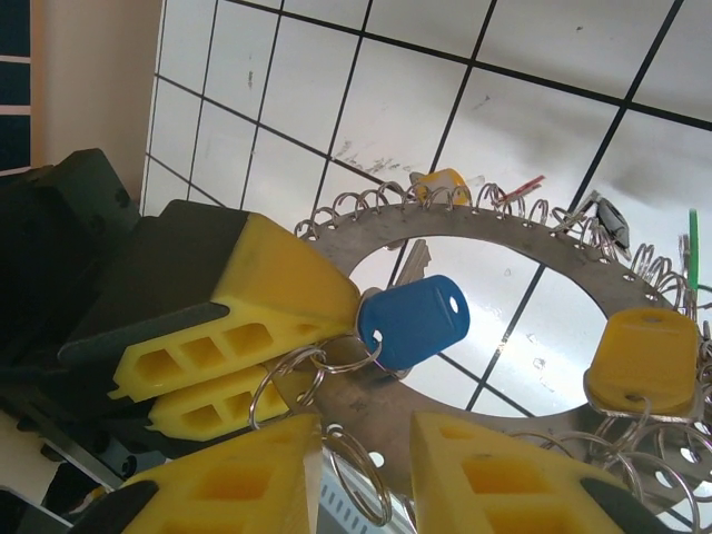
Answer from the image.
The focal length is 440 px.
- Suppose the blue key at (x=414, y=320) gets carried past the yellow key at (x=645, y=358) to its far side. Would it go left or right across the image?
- Right
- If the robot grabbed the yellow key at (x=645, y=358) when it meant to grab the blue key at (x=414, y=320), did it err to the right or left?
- Right
